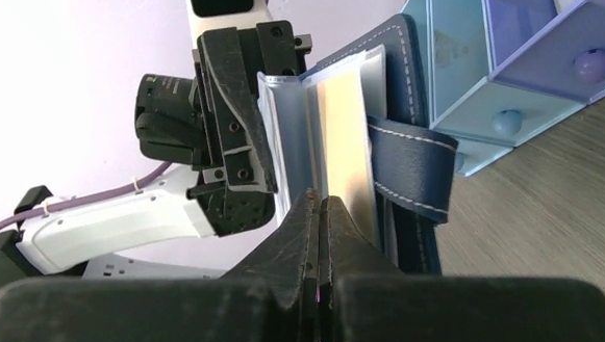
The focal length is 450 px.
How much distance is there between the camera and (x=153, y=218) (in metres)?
0.425

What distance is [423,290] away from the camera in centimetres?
3.4

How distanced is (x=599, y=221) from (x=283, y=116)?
0.209m

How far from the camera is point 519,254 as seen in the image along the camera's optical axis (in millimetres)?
326

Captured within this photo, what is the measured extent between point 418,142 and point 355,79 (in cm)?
3.3

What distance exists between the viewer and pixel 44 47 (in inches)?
27.37

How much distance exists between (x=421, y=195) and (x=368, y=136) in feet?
0.084

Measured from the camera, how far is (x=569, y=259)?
27.8cm

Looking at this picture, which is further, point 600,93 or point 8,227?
point 8,227

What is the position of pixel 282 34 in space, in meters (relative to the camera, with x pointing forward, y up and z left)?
(0.280, 0.086, 0.012)

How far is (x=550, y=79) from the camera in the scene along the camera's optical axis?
25.7cm

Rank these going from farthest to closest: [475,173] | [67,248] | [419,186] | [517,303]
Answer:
[67,248], [475,173], [419,186], [517,303]

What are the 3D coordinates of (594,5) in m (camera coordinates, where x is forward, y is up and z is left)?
(0.198, 0.078, -0.137)

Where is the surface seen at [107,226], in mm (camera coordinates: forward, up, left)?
(430, -50, 179)

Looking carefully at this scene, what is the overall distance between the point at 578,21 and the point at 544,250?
0.528 ft

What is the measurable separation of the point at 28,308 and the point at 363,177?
4.26 inches

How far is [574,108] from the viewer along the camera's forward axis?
0.938 ft

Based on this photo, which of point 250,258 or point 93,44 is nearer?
point 250,258

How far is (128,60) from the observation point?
2.348 feet

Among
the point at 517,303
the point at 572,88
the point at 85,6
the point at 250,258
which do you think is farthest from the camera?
the point at 85,6

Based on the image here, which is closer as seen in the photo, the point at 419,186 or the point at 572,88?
the point at 419,186

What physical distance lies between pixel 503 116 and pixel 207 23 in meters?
0.209

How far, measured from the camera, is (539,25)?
0.919 feet
